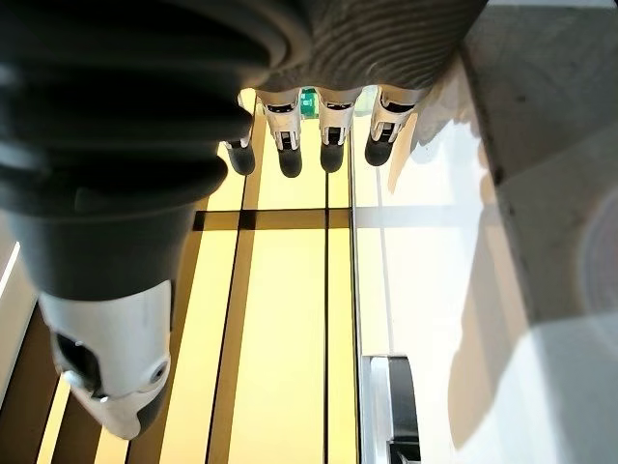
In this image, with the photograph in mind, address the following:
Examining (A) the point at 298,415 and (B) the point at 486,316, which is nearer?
(B) the point at 486,316

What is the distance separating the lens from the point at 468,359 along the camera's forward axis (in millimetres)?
88

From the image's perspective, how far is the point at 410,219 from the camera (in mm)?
133

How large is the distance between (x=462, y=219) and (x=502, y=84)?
3.3 cm

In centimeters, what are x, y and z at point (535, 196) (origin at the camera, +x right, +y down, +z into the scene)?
(5.2, -1.1, 6.6)

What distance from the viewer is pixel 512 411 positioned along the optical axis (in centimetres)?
7.2

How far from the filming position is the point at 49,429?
25.36 inches

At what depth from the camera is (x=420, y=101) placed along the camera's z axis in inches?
4.04

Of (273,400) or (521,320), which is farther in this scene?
(273,400)

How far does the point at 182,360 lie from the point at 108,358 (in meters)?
0.722

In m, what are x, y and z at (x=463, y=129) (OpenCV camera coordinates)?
(0.042, -0.029, 0.077)

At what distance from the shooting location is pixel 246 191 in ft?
2.653

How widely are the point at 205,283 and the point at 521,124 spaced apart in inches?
30.63

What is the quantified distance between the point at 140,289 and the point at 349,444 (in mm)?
690

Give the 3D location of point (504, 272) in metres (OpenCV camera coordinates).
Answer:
(0.044, 0.005, 0.065)

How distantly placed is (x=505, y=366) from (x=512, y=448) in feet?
0.085

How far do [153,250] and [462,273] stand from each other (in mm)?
78

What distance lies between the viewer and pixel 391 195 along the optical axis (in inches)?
7.40

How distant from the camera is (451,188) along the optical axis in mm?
86

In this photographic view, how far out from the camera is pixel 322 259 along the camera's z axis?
2.561 feet

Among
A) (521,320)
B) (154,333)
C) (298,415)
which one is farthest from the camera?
(298,415)

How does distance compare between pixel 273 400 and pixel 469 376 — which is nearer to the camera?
pixel 469 376

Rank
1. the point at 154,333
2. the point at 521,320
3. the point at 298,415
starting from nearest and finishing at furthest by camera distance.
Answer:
the point at 521,320 → the point at 154,333 → the point at 298,415
